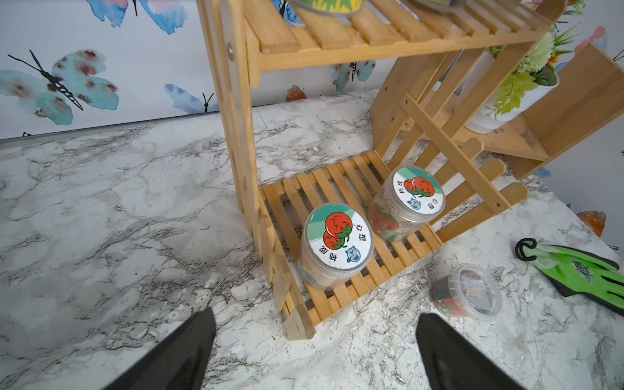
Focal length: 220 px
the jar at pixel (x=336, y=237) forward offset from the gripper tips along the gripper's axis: 13.9 cm.
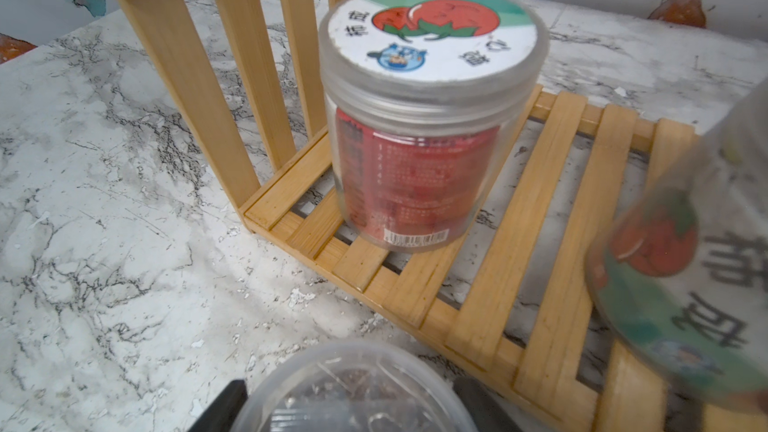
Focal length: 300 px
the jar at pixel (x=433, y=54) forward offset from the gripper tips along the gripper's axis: 5.1 cm.
